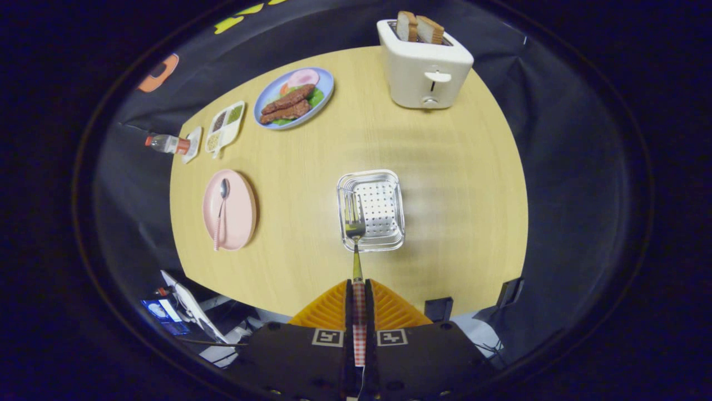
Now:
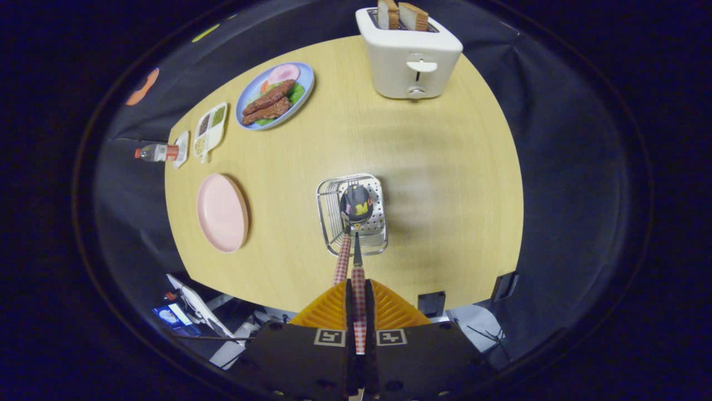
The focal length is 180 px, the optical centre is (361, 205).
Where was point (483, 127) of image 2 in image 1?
[489, 137]
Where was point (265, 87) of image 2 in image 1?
[285, 90]
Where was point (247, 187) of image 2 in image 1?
[258, 185]
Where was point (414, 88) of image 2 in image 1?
[428, 98]
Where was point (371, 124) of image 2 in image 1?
[386, 131]
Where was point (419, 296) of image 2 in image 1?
[426, 302]
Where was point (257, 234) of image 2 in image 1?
[263, 233]
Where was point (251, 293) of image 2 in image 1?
[248, 295]
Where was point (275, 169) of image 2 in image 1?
[289, 168]
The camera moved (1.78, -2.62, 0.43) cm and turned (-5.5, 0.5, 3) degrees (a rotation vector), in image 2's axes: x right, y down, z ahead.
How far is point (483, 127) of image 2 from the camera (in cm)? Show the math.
In image 1: (489, 137)
Lens distortion: too large to triangulate
Estimated depth ≈ 24.6 cm
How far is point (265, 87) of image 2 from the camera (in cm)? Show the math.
In image 1: (285, 90)
Lens distortion: too large to triangulate
Estimated depth ≈ 28.5 cm
